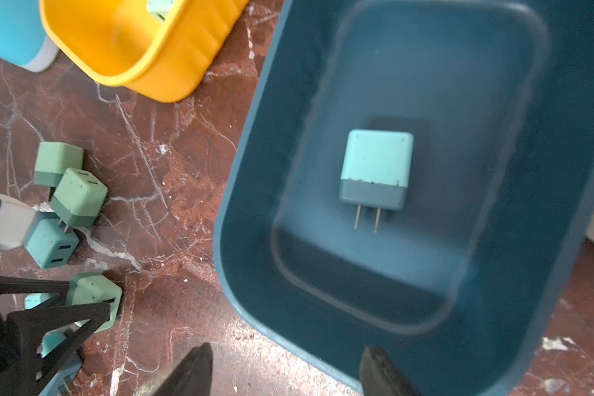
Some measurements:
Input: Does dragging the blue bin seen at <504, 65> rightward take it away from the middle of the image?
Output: yes
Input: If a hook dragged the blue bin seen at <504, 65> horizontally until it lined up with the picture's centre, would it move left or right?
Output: left
